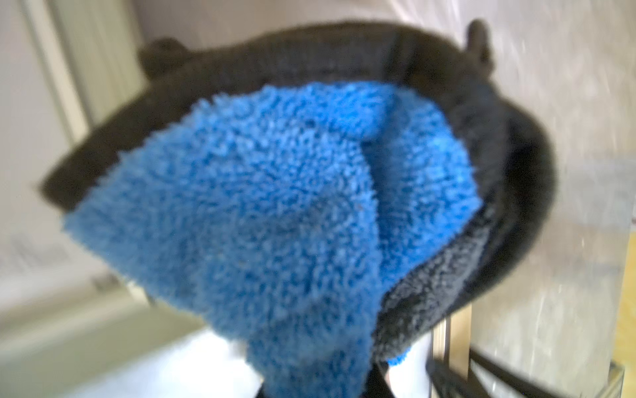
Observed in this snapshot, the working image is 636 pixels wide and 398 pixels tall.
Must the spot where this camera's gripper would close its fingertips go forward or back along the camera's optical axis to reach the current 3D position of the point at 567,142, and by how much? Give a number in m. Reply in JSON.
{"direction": "forward", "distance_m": 0.143}

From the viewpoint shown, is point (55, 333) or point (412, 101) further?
point (55, 333)

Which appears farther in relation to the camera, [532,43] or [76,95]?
[532,43]

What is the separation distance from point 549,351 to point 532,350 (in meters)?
0.049

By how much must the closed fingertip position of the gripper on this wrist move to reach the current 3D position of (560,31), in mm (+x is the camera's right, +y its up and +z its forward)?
(232, 196, 117)

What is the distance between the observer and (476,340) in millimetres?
198

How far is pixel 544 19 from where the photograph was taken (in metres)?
0.198

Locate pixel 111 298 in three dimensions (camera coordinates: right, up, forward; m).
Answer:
(-0.078, -0.037, 0.083)

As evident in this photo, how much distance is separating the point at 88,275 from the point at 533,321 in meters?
0.377

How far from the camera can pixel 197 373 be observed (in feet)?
0.331

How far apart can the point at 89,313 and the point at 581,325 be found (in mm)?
530

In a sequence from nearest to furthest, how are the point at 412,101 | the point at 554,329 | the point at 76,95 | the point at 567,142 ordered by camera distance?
1. the point at 412,101
2. the point at 76,95
3. the point at 567,142
4. the point at 554,329

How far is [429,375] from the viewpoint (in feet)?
0.551

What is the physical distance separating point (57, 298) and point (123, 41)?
0.282 ft

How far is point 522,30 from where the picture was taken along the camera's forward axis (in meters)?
0.185

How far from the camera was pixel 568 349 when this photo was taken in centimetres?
30.2

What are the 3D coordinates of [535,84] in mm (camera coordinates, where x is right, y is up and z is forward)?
(196, 93, 200)

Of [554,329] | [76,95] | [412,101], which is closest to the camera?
[412,101]

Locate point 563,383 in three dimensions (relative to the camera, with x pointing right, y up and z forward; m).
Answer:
(0.338, -0.245, 0.305)

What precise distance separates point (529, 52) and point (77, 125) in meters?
0.304

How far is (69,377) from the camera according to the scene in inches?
2.90

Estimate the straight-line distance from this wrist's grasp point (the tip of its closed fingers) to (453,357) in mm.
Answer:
150

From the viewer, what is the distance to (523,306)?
0.765 ft

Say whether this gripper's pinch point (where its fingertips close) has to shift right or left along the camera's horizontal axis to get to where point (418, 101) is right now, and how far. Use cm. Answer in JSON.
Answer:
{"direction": "right", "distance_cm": 2.3}

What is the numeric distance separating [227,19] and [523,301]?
1.103 ft

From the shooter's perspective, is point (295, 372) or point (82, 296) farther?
point (82, 296)

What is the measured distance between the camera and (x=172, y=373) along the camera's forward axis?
0.096 metres
